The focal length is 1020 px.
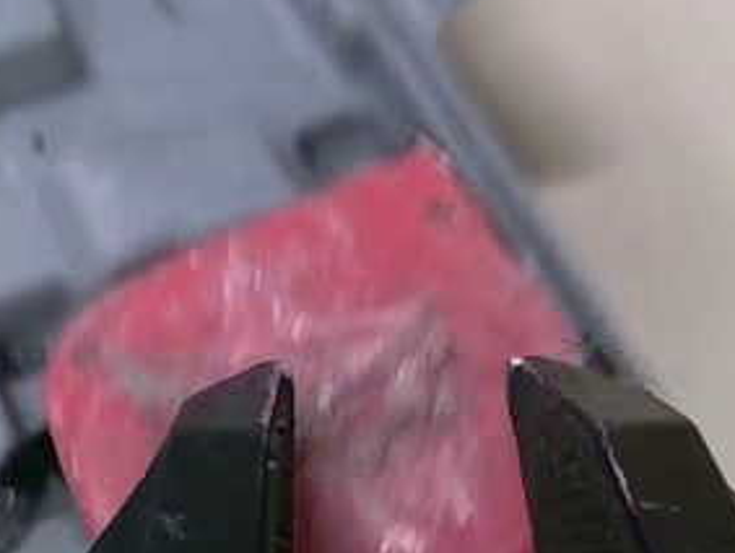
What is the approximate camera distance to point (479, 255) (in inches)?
4.96

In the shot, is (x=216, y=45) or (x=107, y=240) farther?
(x=216, y=45)

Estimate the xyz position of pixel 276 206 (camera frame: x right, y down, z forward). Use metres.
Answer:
(-0.012, -0.009, 0.131)

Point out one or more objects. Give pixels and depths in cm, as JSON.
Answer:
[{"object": "red tape measure", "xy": [341, 377], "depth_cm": 11.3}]

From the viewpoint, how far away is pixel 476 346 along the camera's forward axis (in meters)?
0.12

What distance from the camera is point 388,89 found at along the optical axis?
0.15 m

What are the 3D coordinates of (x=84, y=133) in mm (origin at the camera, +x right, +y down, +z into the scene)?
(-40, -20, 144)

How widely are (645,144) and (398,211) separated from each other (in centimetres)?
6.3

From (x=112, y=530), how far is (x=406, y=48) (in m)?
0.10

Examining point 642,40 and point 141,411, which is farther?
point 642,40

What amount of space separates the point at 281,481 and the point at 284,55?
3.61 inches

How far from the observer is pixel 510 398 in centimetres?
10.4

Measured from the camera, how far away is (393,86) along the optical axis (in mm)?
149

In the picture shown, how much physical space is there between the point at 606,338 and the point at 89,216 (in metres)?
0.07

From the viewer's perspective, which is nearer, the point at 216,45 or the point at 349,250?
the point at 349,250

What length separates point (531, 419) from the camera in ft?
0.32

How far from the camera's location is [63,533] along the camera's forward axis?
12.3cm

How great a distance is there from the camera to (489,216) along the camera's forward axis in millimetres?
137
